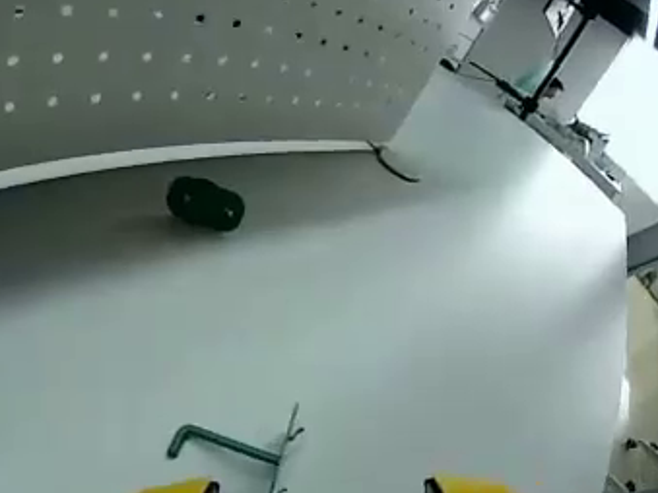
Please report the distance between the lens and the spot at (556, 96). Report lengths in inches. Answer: 181.9 in
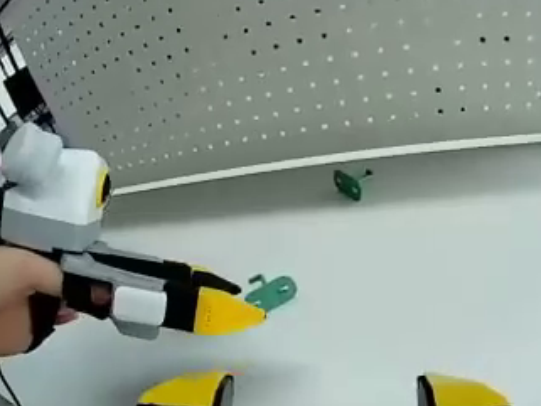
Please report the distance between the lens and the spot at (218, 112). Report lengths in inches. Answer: 16.4 in
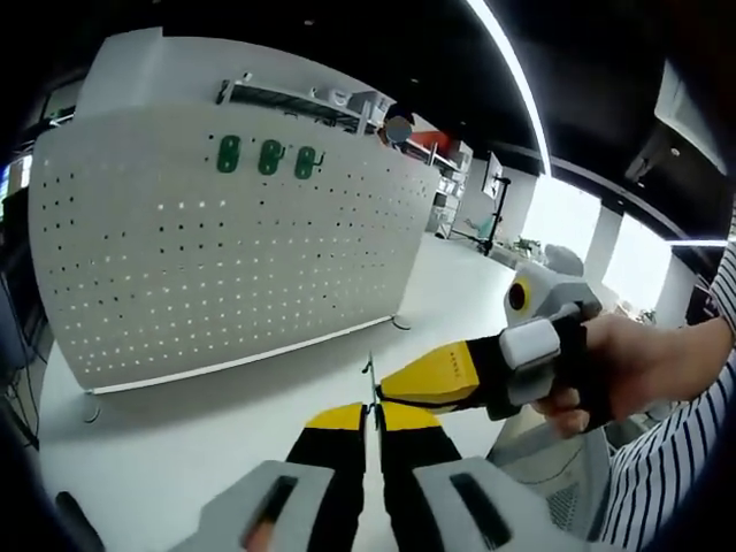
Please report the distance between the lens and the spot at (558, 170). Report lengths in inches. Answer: 145.3 in
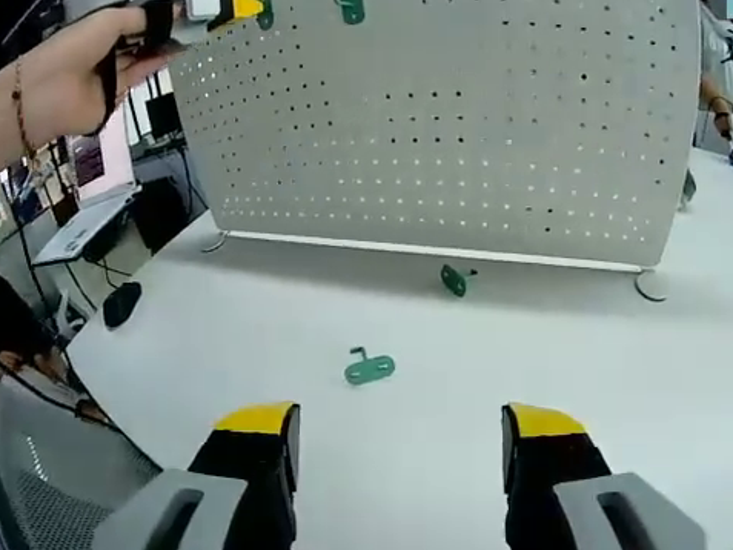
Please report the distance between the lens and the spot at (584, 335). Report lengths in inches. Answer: 10.6 in
